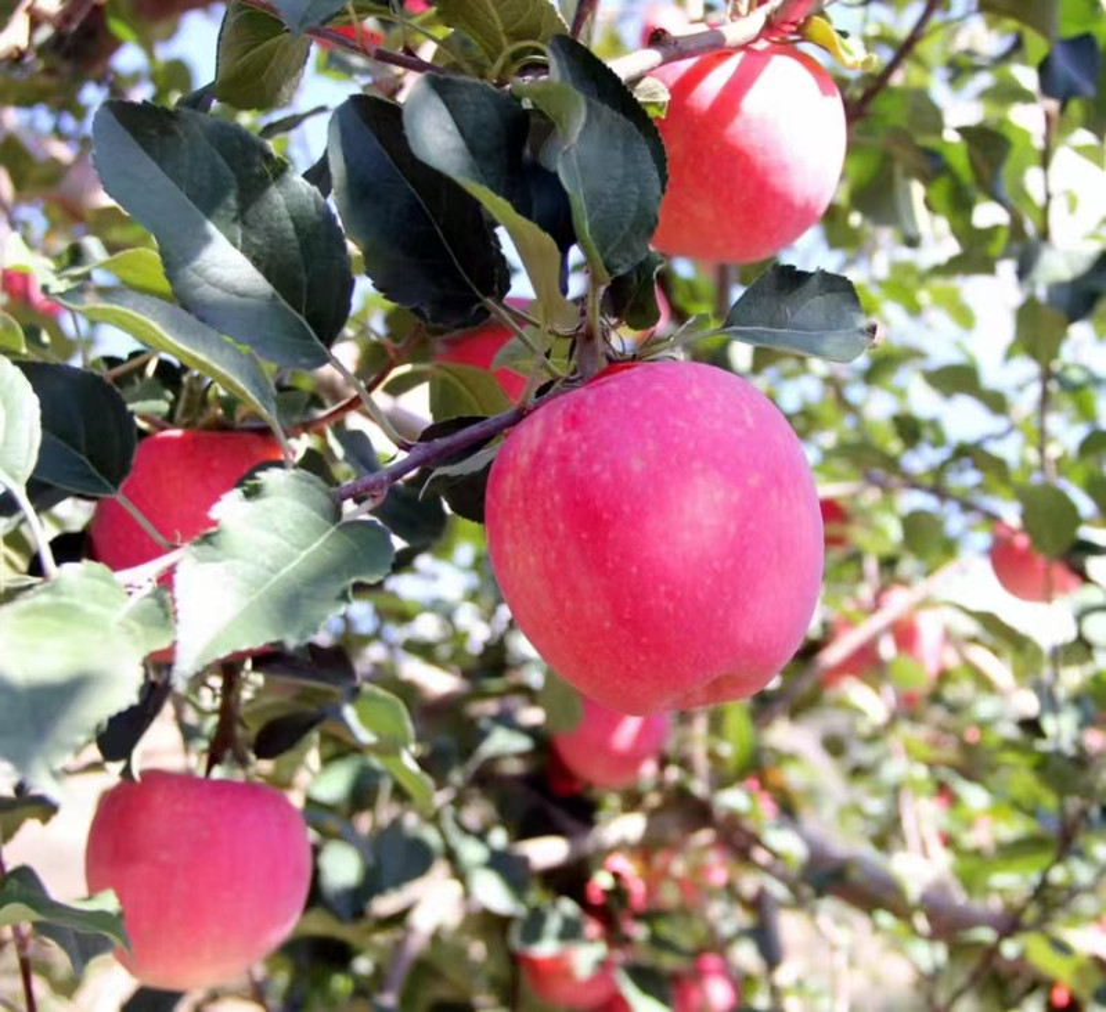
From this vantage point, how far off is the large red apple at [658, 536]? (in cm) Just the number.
41.7

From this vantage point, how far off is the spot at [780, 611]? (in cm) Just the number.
43.8

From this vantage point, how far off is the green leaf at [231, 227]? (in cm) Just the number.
44.0

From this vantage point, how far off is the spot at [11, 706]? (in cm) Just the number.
34.0

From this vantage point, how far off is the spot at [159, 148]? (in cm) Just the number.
42.9

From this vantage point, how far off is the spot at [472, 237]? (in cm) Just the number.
45.6

